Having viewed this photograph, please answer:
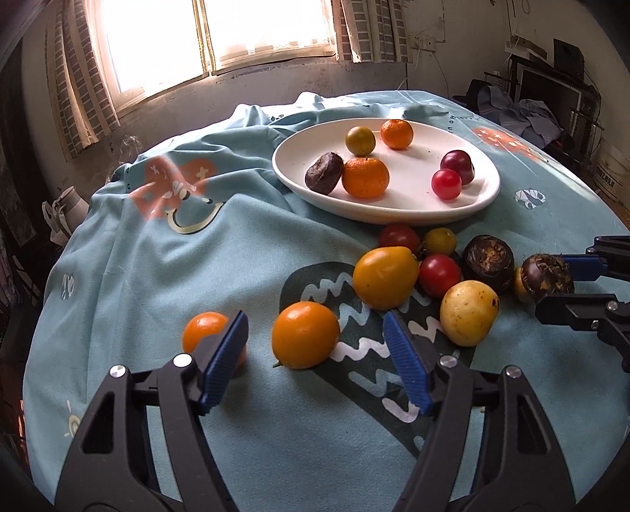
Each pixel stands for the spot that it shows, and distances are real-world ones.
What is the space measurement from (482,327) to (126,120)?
4.243 ft

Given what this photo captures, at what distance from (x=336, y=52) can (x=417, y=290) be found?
3.321 feet

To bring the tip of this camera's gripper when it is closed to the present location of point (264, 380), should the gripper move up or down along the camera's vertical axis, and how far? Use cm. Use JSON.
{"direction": "down", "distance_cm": 4.0}

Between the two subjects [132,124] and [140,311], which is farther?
[132,124]

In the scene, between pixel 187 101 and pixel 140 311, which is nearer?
pixel 140 311

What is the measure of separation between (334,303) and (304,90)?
106.1 cm

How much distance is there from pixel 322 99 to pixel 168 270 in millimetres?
581

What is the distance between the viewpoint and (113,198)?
23.6cm

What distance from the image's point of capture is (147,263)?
17.8cm

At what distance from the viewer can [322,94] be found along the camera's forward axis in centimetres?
94.4

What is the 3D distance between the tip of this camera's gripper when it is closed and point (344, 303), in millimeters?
34

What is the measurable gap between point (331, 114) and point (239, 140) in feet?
0.50

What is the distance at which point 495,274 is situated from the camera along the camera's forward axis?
0.433 ft

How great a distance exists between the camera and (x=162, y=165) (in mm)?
263

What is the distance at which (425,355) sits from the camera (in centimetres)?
7.7

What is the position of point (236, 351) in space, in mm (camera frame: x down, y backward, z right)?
(44, -94, -34)

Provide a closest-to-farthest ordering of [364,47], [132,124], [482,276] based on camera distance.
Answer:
[482,276] → [364,47] → [132,124]

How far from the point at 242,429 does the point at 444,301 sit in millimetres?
136

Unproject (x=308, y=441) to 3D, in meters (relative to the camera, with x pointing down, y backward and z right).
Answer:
(0.099, -0.096, -0.004)

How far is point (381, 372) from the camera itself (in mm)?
120

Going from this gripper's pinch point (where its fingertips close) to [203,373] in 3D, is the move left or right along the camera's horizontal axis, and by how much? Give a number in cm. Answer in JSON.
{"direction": "left", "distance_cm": 3.7}

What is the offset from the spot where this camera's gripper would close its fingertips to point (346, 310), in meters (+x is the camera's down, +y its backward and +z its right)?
(0.005, -0.024, 0.021)

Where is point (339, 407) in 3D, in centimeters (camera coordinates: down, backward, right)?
(8.4, -10.9, 1.3)

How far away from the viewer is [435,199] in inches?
8.35

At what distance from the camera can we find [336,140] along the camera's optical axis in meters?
0.32

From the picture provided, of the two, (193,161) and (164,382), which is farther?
(193,161)

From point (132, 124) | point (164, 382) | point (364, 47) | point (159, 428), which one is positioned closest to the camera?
point (164, 382)
